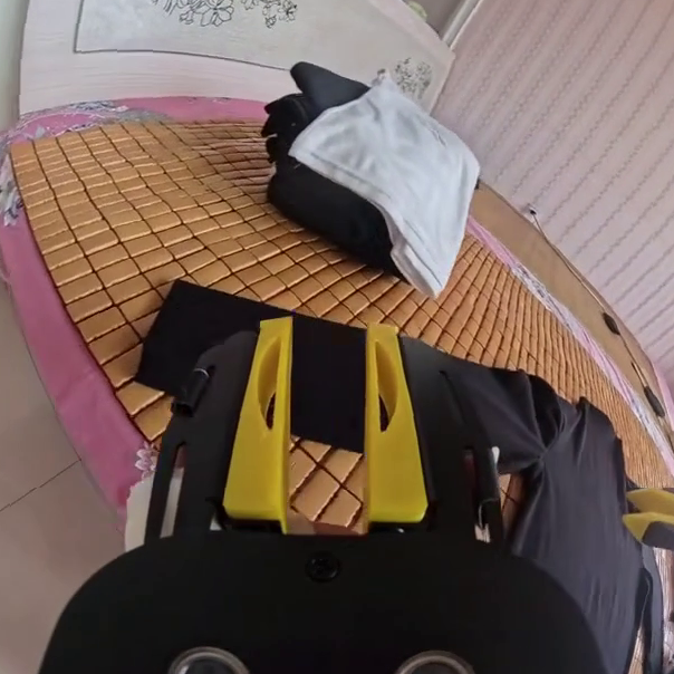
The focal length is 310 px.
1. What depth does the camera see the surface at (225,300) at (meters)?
around 0.279 m
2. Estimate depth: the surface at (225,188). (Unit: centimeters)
around 39.2 cm
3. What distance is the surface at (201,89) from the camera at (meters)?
around 0.578 m
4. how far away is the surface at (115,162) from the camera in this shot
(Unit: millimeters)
around 325 mm
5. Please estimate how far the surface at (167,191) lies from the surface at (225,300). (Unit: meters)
around 0.194 m
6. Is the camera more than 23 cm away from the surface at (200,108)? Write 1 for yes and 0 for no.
1
